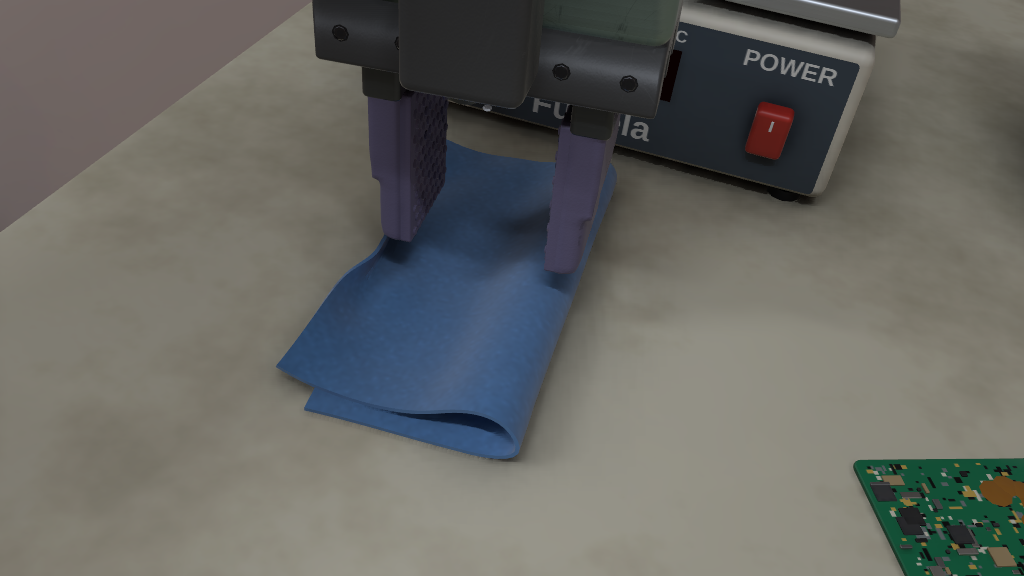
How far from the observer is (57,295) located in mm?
295

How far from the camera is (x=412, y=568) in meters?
0.234

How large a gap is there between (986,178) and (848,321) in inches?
5.73

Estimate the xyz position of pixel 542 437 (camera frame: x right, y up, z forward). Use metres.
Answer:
(0.009, -0.044, 0.272)

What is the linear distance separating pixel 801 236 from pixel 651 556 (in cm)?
17.2

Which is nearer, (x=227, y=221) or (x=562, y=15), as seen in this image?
(x=562, y=15)

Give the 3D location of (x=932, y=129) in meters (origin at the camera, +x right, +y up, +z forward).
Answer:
(0.205, 0.077, 0.453)

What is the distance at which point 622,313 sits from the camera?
320mm

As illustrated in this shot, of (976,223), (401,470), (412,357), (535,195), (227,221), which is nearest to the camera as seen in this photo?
(401,470)

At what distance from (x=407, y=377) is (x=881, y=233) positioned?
0.211 m

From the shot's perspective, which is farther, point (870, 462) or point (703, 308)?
point (703, 308)

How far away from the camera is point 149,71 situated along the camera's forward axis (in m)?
0.916

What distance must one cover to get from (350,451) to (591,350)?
0.286ft

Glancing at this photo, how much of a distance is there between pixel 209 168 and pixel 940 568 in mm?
283

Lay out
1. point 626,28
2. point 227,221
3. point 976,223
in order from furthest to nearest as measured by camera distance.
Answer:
point 976,223 → point 227,221 → point 626,28

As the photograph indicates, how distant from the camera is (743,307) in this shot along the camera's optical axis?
330mm

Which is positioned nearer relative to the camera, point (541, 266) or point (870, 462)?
point (870, 462)

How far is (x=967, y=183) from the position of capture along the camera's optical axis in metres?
0.416

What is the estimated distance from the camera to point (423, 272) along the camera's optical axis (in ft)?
1.049

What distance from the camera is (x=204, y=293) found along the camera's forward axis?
0.303 metres

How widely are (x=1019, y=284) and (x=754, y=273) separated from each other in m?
0.107

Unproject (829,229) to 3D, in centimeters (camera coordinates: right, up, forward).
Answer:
(12.8, 2.4, 37.4)

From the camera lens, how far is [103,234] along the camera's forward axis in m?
0.321
